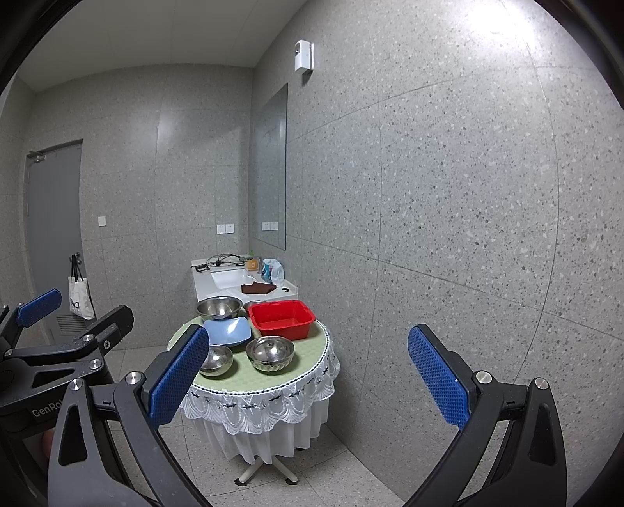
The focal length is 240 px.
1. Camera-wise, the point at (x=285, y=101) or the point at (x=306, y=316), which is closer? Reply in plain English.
Between the point at (x=285, y=101) and the point at (x=306, y=316), the lens is nearest to the point at (x=306, y=316).
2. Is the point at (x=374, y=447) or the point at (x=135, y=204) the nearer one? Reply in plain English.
Checking the point at (x=374, y=447) against the point at (x=135, y=204), the one with less depth is the point at (x=374, y=447).
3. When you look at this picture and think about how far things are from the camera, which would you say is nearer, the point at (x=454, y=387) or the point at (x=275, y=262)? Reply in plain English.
Looking at the point at (x=454, y=387) and the point at (x=275, y=262), the camera sits closer to the point at (x=454, y=387).
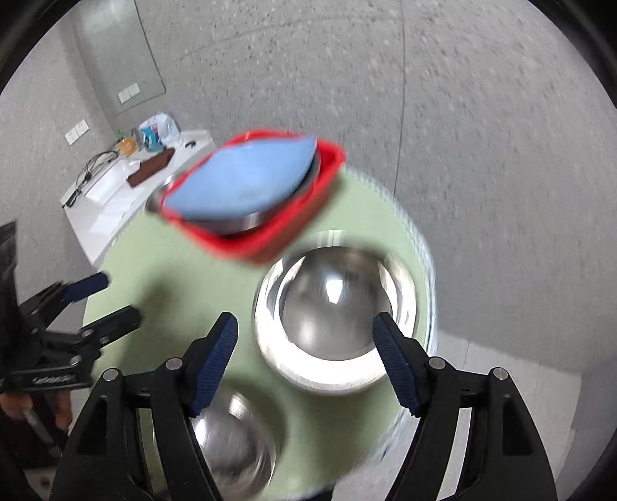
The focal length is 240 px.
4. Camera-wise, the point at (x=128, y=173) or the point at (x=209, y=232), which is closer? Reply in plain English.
Between the point at (x=128, y=173) and the point at (x=209, y=232), the lens is nearest to the point at (x=209, y=232).
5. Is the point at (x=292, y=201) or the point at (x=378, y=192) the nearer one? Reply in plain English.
Checking the point at (x=292, y=201) against the point at (x=378, y=192), the one with less depth is the point at (x=292, y=201).
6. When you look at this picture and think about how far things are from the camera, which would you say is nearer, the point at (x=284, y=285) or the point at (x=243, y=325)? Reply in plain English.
Looking at the point at (x=284, y=285) and the point at (x=243, y=325), the camera sits closer to the point at (x=284, y=285).
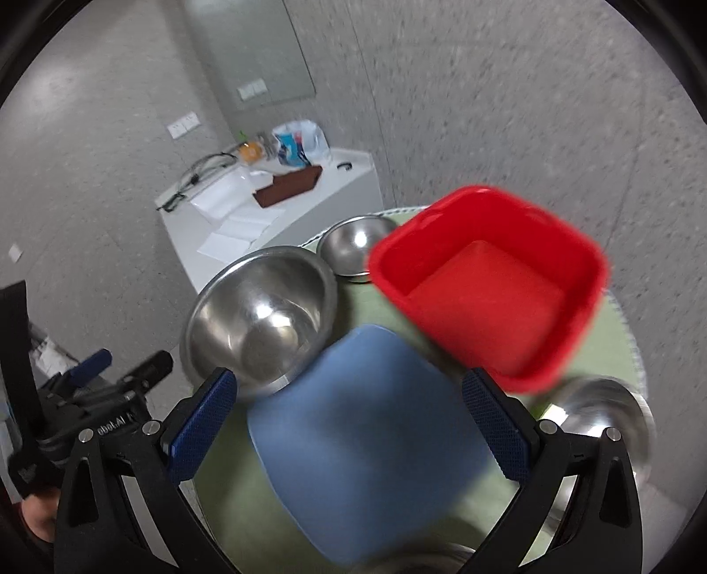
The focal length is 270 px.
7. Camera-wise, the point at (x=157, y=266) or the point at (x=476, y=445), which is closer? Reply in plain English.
Between the point at (x=157, y=266) and the point at (x=476, y=445), the lens is nearest to the point at (x=476, y=445).
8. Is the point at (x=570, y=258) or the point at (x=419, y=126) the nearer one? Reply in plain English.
Checking the point at (x=570, y=258) against the point at (x=419, y=126), the one with less depth is the point at (x=570, y=258).
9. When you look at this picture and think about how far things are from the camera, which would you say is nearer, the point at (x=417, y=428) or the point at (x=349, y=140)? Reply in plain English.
Looking at the point at (x=417, y=428) and the point at (x=349, y=140), the camera sits closer to the point at (x=417, y=428).
